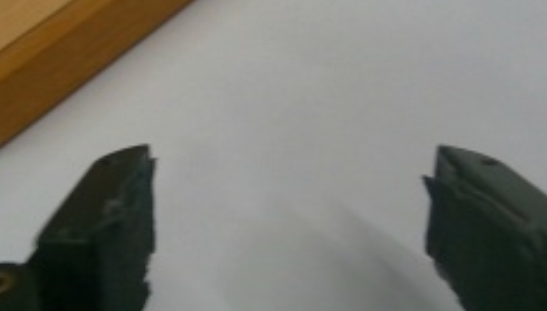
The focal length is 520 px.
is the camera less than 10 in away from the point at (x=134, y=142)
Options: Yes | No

Yes

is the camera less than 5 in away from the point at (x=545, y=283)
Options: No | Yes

Yes

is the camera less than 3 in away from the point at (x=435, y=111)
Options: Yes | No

No

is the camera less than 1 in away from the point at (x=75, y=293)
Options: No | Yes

No

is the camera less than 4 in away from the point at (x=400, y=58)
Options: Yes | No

No

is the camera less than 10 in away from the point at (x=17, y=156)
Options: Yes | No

Yes

